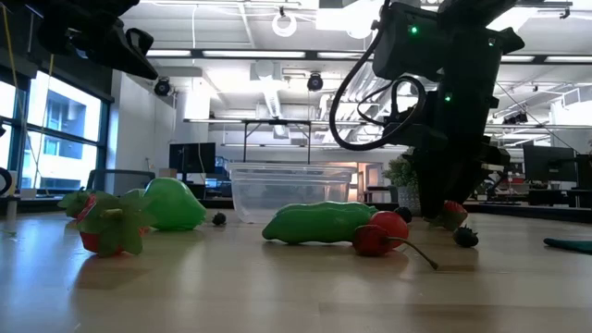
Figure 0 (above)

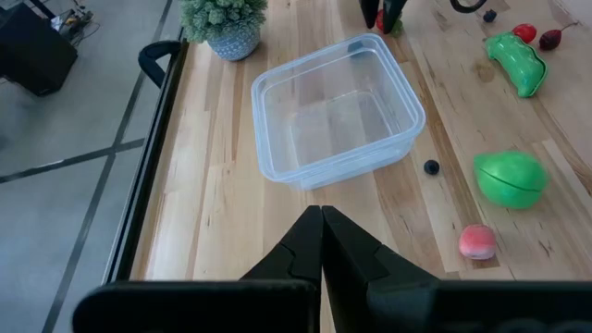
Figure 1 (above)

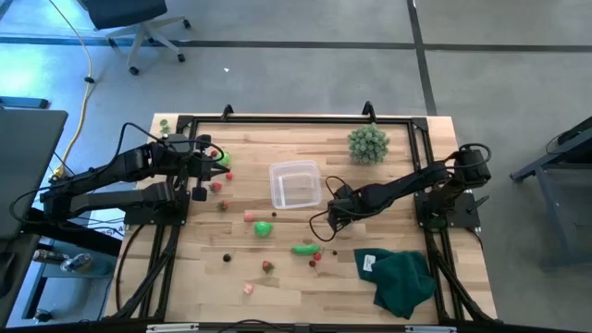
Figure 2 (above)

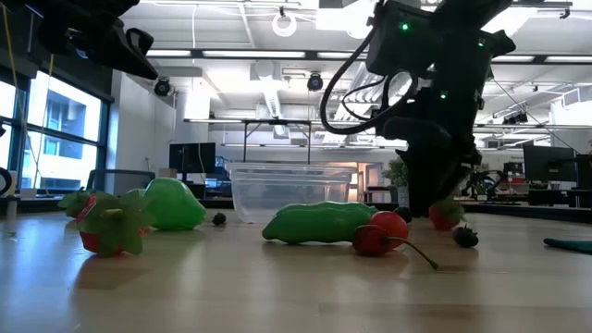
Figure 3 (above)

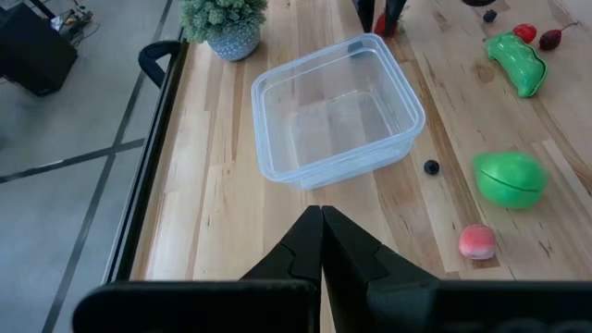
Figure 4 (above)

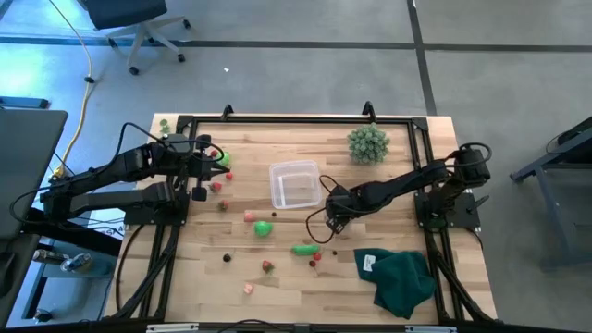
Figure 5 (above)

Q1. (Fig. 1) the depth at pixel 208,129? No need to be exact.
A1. Its depth is about 46 cm.

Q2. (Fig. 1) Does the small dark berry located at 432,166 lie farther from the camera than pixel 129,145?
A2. no

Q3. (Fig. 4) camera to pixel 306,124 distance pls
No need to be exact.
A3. I'd say 40 cm.

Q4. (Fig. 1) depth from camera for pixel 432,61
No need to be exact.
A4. I'd estimate 38 cm.

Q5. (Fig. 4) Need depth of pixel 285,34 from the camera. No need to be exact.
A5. Estimated at 53 cm.

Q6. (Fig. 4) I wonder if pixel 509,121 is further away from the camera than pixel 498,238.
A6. yes

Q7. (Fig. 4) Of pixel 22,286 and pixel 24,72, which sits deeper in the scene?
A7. Pixel 24,72.

